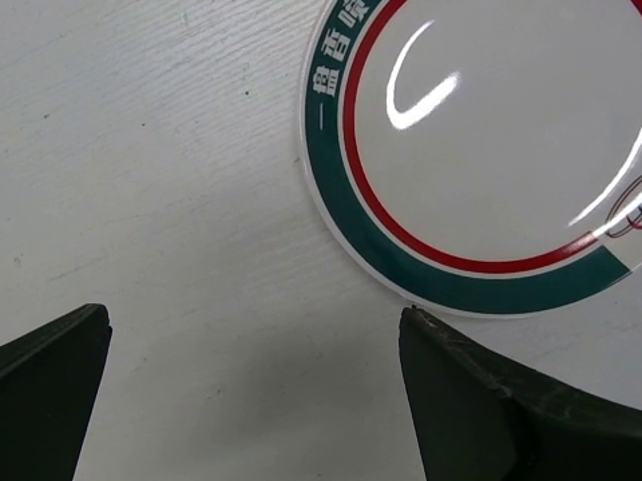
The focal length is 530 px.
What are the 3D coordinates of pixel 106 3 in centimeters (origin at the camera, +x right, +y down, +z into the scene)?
(-9.9, -11.0, 23.6)

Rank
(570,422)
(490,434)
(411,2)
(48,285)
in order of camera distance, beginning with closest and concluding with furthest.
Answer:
(570,422) < (490,434) < (411,2) < (48,285)

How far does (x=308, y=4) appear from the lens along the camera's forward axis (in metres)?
0.239

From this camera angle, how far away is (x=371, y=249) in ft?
0.817

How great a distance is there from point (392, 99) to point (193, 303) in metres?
0.136

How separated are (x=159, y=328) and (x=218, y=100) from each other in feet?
0.380

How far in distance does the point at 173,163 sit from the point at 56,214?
0.065 metres

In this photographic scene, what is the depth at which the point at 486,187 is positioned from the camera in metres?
0.248

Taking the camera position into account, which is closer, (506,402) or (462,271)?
(506,402)

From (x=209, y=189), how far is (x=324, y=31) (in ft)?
0.287

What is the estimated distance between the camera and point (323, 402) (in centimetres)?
26.7

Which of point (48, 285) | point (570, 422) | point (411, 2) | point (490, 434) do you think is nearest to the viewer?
point (570, 422)

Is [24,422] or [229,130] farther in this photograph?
[229,130]

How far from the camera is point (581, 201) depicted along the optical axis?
0.249 metres

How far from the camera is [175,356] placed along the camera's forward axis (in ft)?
0.858

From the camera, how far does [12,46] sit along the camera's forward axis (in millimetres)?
238

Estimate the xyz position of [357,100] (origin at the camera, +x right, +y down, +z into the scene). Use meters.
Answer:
(0.016, -0.062, 0.240)

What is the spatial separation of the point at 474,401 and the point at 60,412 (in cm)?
8.7

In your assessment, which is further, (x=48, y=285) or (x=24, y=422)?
(x=48, y=285)

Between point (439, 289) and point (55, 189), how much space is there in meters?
0.192

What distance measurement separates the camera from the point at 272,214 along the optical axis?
25.2 centimetres

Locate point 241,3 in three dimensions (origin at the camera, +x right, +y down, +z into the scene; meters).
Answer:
(-0.036, -0.107, 0.238)

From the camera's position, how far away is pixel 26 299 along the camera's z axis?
0.840 feet
